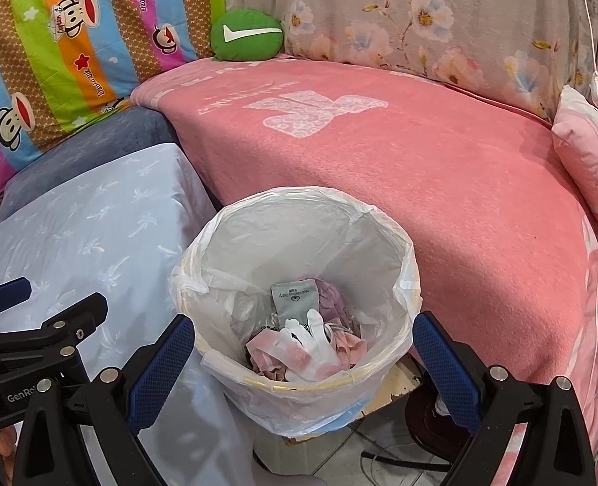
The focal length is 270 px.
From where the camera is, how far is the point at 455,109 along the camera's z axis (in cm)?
50.7

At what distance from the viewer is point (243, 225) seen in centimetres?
34.2

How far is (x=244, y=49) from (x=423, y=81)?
31.36 inches

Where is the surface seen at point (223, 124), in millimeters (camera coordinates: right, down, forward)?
(-146, -229, 477)

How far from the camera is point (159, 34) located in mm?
776

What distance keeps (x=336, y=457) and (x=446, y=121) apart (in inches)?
38.22

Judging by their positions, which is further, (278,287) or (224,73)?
(224,73)

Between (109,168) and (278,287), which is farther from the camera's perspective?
(109,168)

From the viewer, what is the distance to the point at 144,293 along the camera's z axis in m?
0.259

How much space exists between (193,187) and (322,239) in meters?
0.294

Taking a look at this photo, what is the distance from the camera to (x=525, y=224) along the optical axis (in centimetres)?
25.3

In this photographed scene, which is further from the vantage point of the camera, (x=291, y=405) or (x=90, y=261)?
(x=90, y=261)

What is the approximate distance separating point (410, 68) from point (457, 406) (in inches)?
38.91

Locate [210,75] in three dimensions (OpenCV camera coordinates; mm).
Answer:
(-320, -596, 802)

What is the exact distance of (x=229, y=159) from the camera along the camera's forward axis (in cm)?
50.4

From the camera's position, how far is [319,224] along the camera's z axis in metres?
0.364

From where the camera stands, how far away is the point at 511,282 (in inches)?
8.36

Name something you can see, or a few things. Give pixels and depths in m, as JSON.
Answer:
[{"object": "thin glossy plastic liner", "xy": [303, 228], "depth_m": 0.375}]
